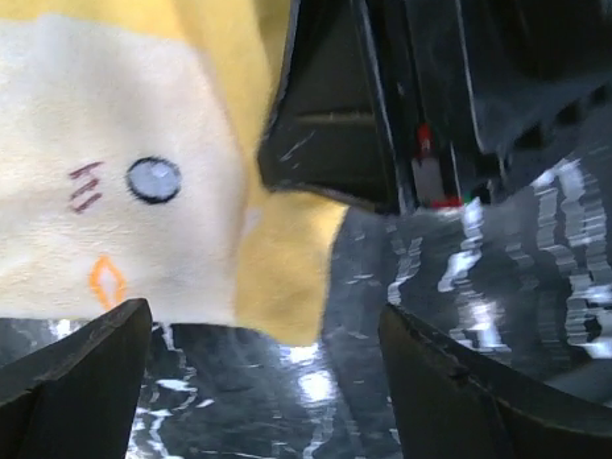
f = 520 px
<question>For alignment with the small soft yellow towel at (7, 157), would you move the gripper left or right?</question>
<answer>Left.</answer>
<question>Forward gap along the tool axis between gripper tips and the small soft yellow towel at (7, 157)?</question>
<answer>0.070 meters.</answer>
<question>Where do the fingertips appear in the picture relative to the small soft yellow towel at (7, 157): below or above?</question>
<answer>Below.</answer>
